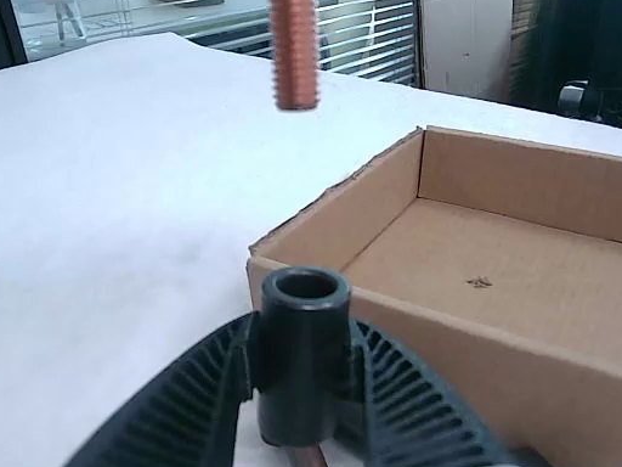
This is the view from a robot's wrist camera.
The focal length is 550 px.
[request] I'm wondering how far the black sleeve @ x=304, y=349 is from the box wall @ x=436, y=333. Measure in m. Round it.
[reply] 0.05
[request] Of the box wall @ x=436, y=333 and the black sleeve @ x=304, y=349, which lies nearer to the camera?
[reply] black sleeve
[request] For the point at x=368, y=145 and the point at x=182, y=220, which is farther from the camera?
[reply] point at x=368, y=145
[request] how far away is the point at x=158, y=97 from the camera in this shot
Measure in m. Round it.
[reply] 0.44
